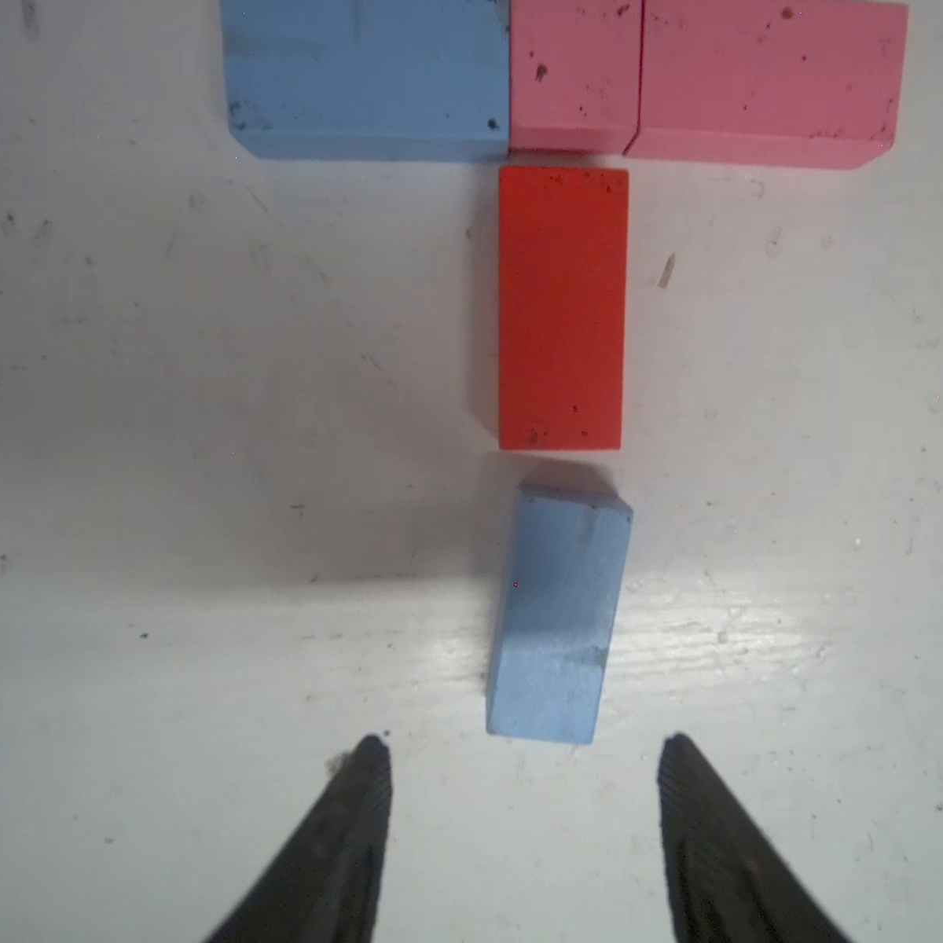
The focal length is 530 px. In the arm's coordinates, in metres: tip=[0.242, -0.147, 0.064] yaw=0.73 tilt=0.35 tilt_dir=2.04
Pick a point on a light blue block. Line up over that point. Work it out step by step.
Light blue block: pixel (559, 612)
Going straight down, the gripper lands at: (506, 651)
Error right in the image ≈ 0.013 m
Error up in the image ≈ 0.010 m
Image right, in the arm's axes = (cos(yaw), sin(yaw)) = (cos(0.73), sin(0.73)) = (0.745, 0.667)
Image up, in the arm's axes = (-sin(yaw), cos(yaw)) = (-0.667, 0.745)
Move = error right × image right + error up × image up = 0.013 × (0.745, 0.667) + 0.010 × (-0.667, 0.745) = (0.003, 0.016) m
New position = tip + move = (0.242, -0.147) + (0.003, 0.016) = (0.245, -0.131) m
Length of the move = √(0.003² + 0.016²) = 0.016 m
Lined up before moving (within 0.02 m)? 0.016 < 0.02, so yes
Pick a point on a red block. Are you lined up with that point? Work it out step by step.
Red block: pixel (561, 305)
Going straight down, the gripper lands at: (506, 651)
Error right in the image ≈ 0.013 m
Error up in the image ≈ 0.080 m
Image right, in the arm's axes = (cos(yaw), sin(yaw)) = (cos(0.73), sin(0.73)) = (0.745, 0.667)
Image up, in the arm's axes = (-sin(yaw), cos(yaw)) = (-0.667, 0.745)
Move = error right × image right + error up × image up = 0.013 × (0.745, 0.667) + 0.080 × (-0.667, 0.745) = (-0.044, 0.068) m
New position = tip + move = (0.242, -0.147) + (-0.044, 0.068) = (0.198, -0.079) m
Length of the move = √((-0.044)² + 0.068²) = 0.081 m
Lined up (within 0.02 m)? 0.081 ≥ 0.02, so no
